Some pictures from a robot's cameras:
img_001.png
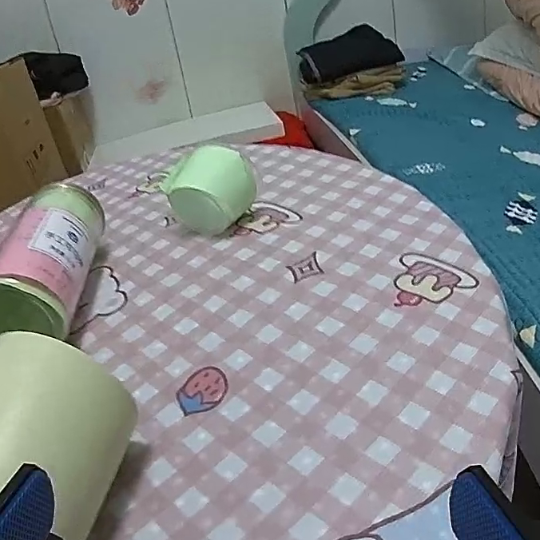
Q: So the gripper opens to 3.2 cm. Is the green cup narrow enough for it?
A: nope
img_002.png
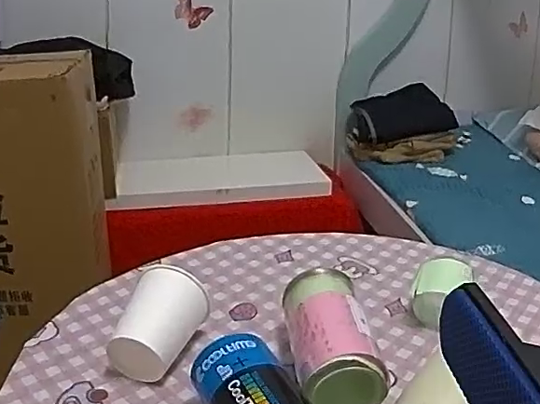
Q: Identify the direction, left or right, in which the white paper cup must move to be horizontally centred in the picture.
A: right
